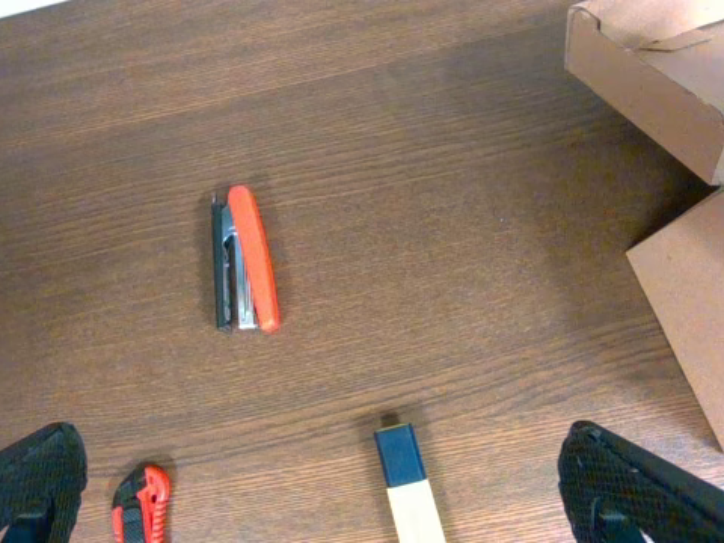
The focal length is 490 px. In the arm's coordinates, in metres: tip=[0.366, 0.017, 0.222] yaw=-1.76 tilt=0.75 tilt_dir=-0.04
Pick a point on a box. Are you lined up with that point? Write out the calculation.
Box: pixel (696, 62)
Going straight down, the gripper lands at: (372, 425)
Offset right in the image ≈ 0.187 m
Offset up in the image ≈ 0.197 m
Image right, in the arm's axes = (cos(yaw), sin(yaw)) = (cos(-1.76), sin(-1.76)) = (-0.188, -0.982)
Image up, in the arm's axes = (-sin(yaw), cos(yaw)) = (0.982, -0.188)
Move = offset right × image right + offset up × image up = 0.187 × (-0.188, -0.982) + 0.197 × (0.982, -0.188) = (0.158, -0.221) m
Goal = tip + move = (0.366, 0.017) + (0.158, -0.221) = (0.524, -0.204) m
Distance to move = √(0.158² + (-0.221)²) = 0.272 m
Lined up (within 0.02 m)? 0.272 ≥ 0.02, so no
